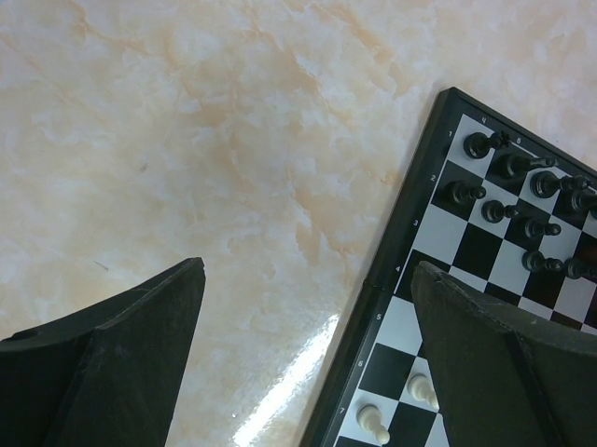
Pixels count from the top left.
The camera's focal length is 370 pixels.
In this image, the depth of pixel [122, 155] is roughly 20.6 cm.
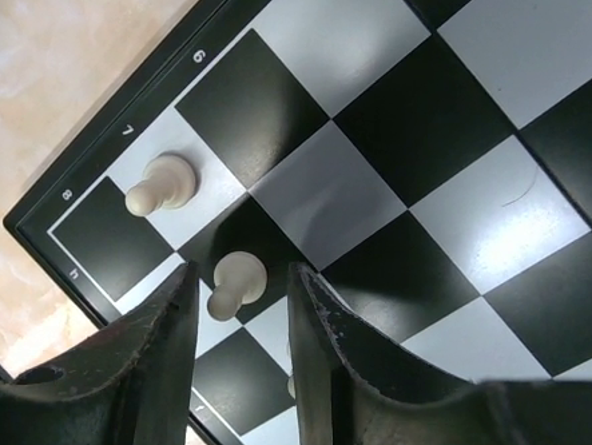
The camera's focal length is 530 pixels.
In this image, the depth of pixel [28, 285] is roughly 19.9 cm.
